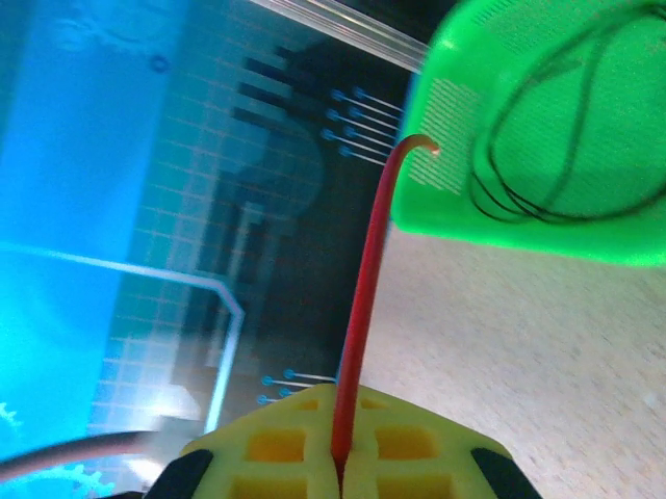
Has the surface at (85, 332) got more than 33 cm of space between it and the camera? (yes/no)
=> yes
Who's farther from the camera here, the surface at (626, 469) or the surface at (175, 323)?
=> the surface at (175, 323)
How far does the surface at (154, 47) lie from the point of view of this shot in centimetres?
=> 63.1 cm
distance from the surface at (388, 269) to the surface at (154, 47) in centimetres?
=> 51.2 cm
Report the depth value at the surface at (388, 276). Report lengths in centimetres.
=> 67.4 cm
